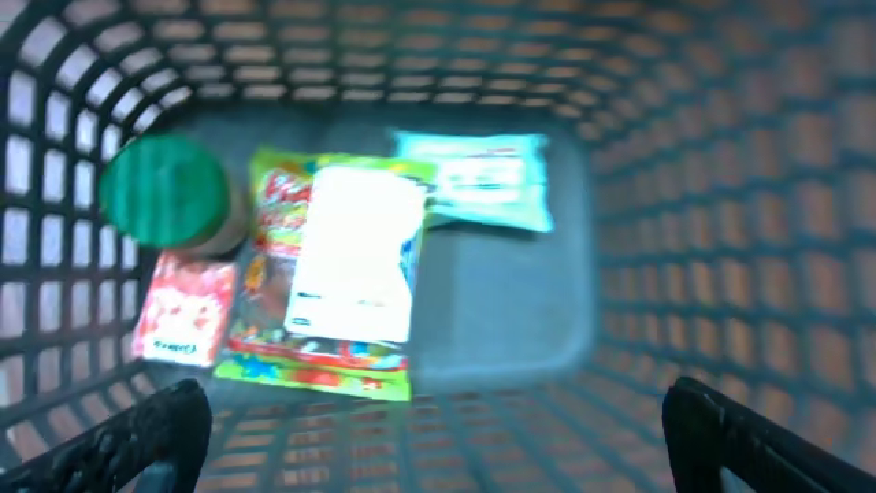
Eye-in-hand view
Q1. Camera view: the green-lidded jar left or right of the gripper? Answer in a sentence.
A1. Relative to my fingers, the green-lidded jar is on my left.

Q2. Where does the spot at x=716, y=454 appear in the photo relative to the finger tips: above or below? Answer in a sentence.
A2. The spot at x=716, y=454 appears below the finger tips in the photo.

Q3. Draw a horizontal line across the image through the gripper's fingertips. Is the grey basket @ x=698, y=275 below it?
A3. No.

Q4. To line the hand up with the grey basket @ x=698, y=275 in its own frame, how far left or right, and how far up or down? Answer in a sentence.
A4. Move the gripper 16.4 centimeters to the right and 6.6 centimeters down.

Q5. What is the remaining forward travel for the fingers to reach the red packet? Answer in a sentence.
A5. Depth-wise, along the approach, the red packet lies in front of the fingers by 18.0 centimeters.

